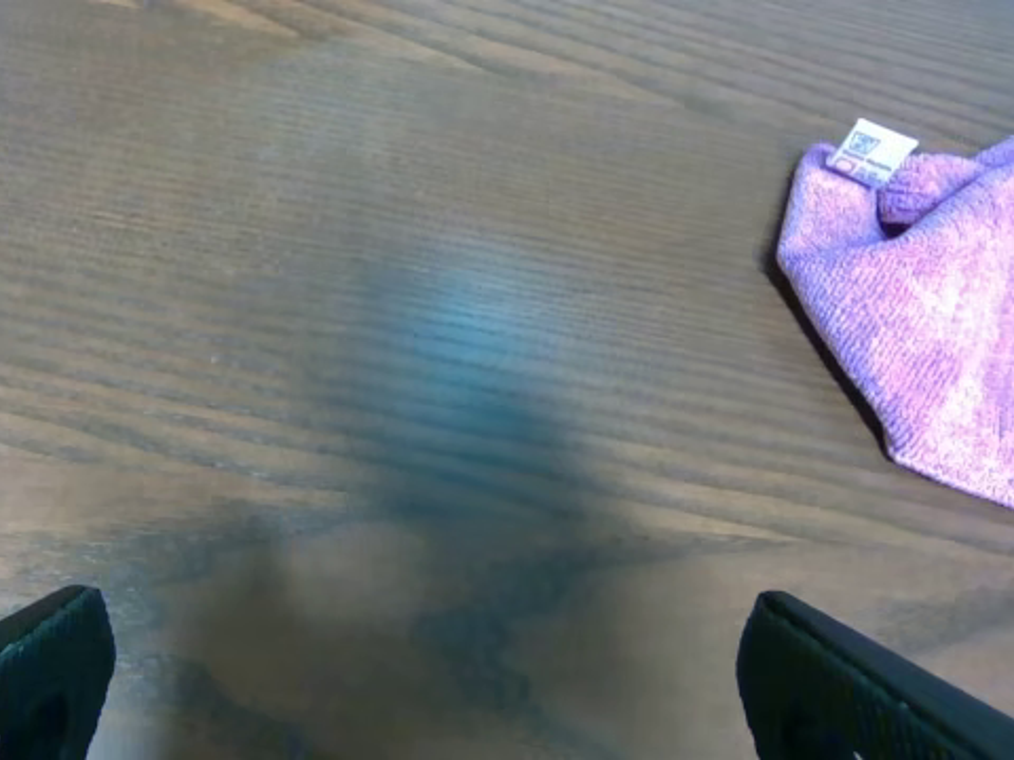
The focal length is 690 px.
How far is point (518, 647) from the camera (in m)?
0.177
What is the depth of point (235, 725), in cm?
15.9
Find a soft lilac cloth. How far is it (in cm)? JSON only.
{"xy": [932, 262], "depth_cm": 23.5}
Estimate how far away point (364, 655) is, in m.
0.170
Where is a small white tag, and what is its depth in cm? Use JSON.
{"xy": [867, 159], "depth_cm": 27.1}
